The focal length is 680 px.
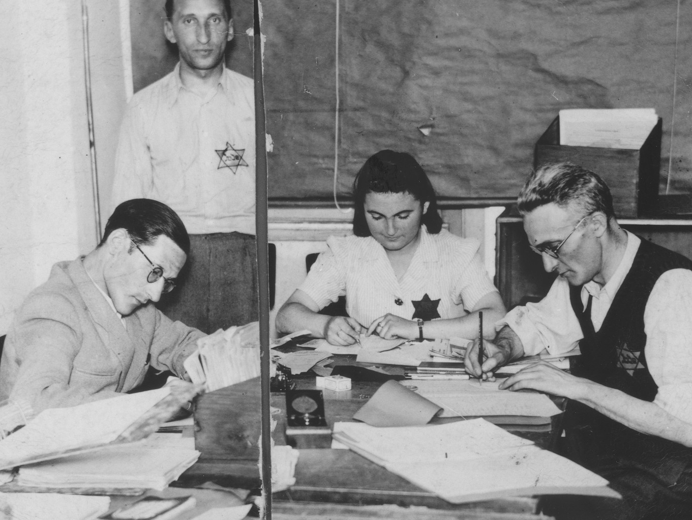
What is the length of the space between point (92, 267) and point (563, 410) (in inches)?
48.8

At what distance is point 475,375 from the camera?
5.92 feet

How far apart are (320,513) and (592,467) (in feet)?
2.29

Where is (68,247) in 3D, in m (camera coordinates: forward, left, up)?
(1.78, 0.73, 0.03)

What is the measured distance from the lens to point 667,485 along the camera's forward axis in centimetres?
179

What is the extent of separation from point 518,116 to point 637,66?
12.6 inches

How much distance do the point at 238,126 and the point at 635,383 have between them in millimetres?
1216

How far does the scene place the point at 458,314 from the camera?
1.99m

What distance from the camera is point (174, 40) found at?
1.77 m

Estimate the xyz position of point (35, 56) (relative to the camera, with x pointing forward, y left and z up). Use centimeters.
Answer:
(176, 80, 52)

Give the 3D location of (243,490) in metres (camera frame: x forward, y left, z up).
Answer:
(1.76, 0.27, -0.60)

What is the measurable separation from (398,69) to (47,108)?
92cm

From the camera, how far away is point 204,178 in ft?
5.83

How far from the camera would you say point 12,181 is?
1.77 m

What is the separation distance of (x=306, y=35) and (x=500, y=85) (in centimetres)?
53

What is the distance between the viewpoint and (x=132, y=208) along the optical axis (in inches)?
70.3

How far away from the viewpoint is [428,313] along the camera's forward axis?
6.64ft

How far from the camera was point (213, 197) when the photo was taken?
1.78 m
